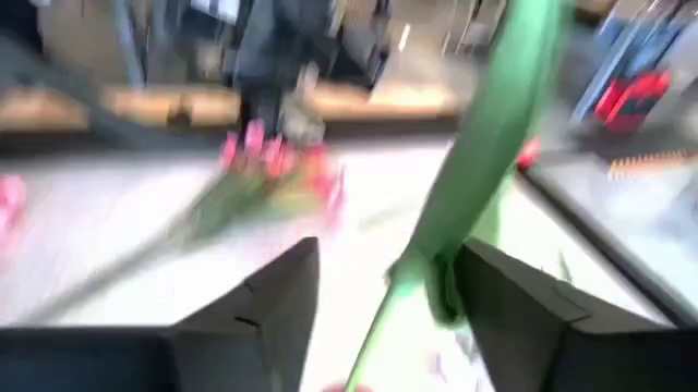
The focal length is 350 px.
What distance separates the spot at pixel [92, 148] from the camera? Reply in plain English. I'd say 0.43 metres.
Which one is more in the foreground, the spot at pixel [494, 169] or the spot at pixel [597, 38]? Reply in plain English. Looks like the spot at pixel [494, 169].
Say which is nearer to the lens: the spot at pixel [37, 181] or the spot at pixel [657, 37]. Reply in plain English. The spot at pixel [37, 181], by the look of it.
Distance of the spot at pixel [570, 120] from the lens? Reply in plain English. 2.82 metres, roughly.
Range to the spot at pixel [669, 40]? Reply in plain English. About 2.67 metres.
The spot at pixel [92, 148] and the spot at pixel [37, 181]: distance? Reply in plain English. Straight line: 0.07 metres.
